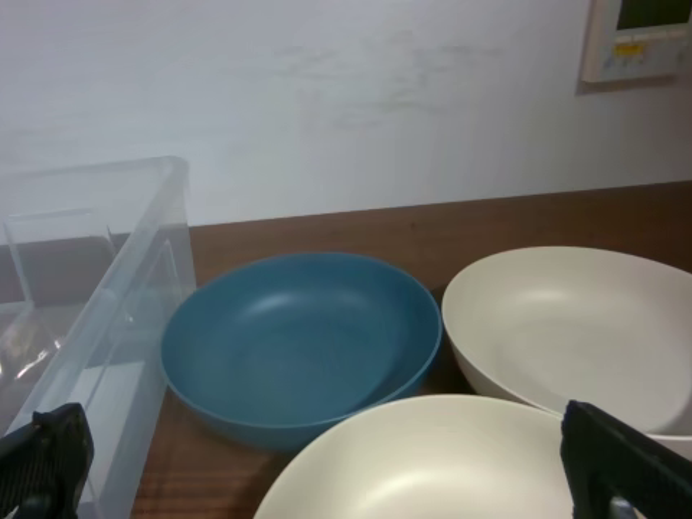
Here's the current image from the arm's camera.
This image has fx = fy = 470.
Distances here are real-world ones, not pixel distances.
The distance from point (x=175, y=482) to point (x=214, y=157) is 40.0 centimeters.
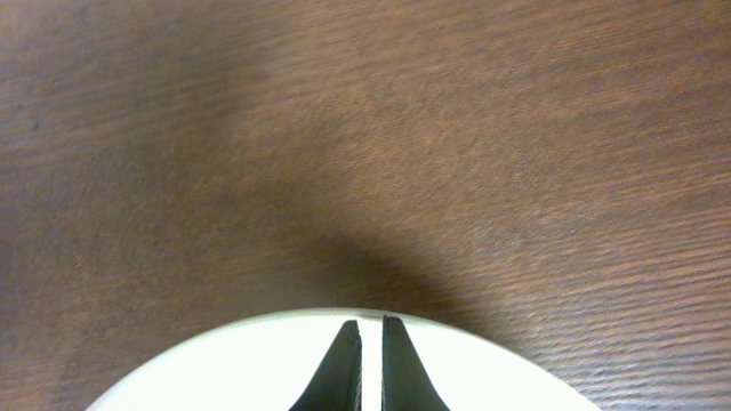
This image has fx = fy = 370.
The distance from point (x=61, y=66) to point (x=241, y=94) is 9.6 centimeters.
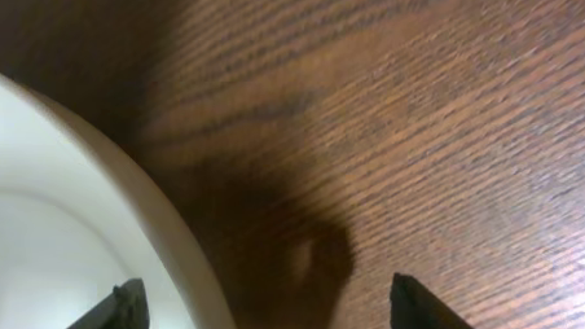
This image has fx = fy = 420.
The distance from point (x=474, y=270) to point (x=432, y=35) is 6.2 centimeters.
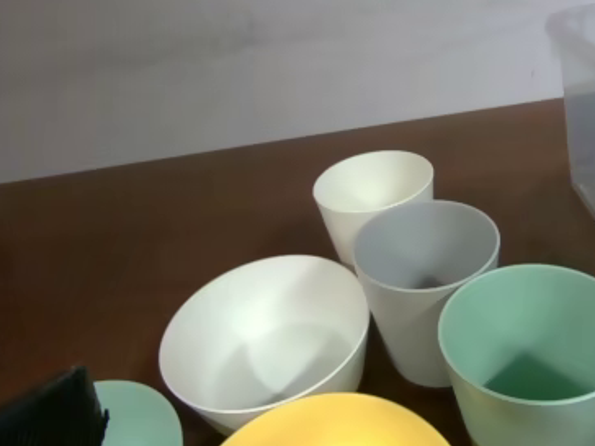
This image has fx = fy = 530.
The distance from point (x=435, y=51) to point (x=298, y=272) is 32.8 centimeters.
